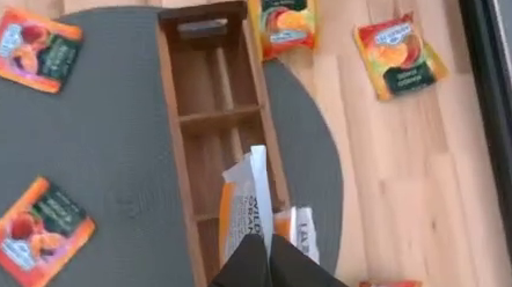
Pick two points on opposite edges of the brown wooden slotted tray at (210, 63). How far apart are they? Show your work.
True size ≈ 7.8 cm
Opposite edges: (174, 151), (275, 136)
Apparent size = sqrt((275 - 174)^2 + (151 - 136)^2) = 102 px
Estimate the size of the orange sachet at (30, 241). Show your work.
True size ≈ 7.6 cm
Opposite edges: (6, 268), (71, 200)
Apparent size = sqrt((71 - 6)^2 + (268 - 200)^2) = 94 px
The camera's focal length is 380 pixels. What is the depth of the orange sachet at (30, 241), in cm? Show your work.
Distance from the camera = focal length * true size / apparent size = 380 * 7.6 / 94 = 30.7 cm
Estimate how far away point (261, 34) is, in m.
0.35
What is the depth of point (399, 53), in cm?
35.1
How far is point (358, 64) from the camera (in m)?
0.35
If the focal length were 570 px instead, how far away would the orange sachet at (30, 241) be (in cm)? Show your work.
Distance from the camera = focal length * true size / apparent size = 570 * 7.6 / 94 = 46.1 cm
